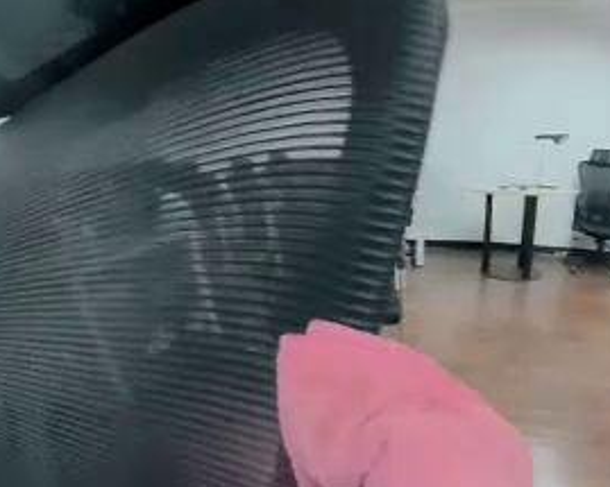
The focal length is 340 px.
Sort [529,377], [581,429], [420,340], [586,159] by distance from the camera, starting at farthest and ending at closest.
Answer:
[586,159] > [420,340] > [529,377] > [581,429]

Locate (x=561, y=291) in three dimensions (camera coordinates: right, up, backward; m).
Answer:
(1.887, -0.260, -2.080)

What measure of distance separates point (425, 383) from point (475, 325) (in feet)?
6.509

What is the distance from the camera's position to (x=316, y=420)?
102 millimetres

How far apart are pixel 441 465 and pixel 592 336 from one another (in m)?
2.071

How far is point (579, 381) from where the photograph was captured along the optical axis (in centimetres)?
109.3

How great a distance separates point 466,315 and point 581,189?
1837mm

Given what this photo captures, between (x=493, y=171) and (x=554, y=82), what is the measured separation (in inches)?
39.95

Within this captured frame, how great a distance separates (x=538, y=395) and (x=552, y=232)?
7.769 feet

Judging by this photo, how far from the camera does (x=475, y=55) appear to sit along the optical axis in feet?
9.628

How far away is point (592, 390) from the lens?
100.8 cm

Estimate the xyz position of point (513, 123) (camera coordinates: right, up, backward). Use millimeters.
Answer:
(1847, 1229, -2859)

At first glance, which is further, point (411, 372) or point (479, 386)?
point (479, 386)

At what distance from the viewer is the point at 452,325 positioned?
1845 millimetres

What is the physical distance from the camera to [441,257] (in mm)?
3220

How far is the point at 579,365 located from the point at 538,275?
144.6cm

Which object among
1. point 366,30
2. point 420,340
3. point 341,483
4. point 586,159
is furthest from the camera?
point 586,159

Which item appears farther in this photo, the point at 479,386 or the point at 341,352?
the point at 479,386

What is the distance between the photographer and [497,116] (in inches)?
115.12

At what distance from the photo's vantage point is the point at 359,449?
9.1 cm

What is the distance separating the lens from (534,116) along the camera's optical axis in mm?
2750

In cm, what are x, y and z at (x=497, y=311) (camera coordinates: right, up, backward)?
(122.2, -39.1, -192.1)

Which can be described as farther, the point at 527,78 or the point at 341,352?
the point at 527,78
